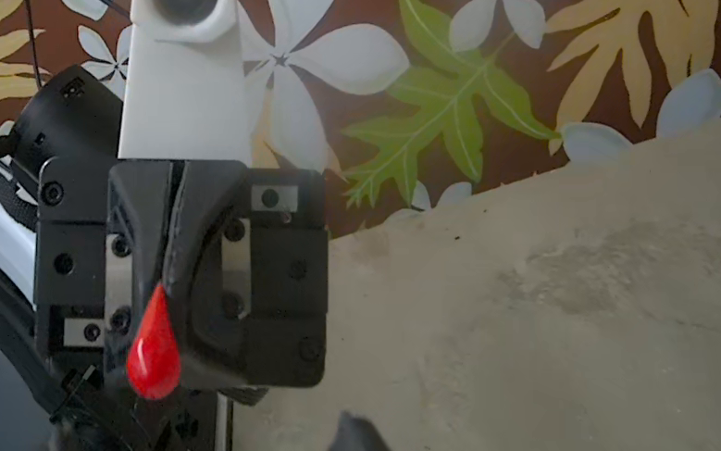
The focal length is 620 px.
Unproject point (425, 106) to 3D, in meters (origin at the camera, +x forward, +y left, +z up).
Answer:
(0.709, -0.064, 0.124)

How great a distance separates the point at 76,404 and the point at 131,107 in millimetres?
256

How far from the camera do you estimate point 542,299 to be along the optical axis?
1.918ft

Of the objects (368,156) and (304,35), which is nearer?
(304,35)

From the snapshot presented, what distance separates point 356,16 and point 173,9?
18.44 inches

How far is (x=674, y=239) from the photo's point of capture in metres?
0.60

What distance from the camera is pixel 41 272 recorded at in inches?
7.93

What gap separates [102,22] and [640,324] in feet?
1.72

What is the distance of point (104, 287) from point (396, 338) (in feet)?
1.32

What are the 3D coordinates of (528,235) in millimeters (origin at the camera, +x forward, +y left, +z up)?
(645, -143, -2)

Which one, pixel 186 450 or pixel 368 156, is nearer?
pixel 186 450

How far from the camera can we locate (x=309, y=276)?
0.731ft

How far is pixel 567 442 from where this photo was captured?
49.0cm

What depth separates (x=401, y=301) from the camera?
621 millimetres

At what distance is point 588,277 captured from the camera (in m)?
0.59

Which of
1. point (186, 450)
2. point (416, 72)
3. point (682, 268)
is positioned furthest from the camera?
point (416, 72)

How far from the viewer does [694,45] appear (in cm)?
72.6

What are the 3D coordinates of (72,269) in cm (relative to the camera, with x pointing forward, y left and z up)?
(20.3, 9.9, -1.5)

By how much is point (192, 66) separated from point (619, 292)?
45.2 cm

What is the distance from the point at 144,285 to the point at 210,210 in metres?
0.04

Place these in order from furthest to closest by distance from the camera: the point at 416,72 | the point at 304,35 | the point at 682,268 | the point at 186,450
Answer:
the point at 416,72 > the point at 304,35 > the point at 682,268 > the point at 186,450

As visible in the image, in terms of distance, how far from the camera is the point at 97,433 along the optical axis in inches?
15.94
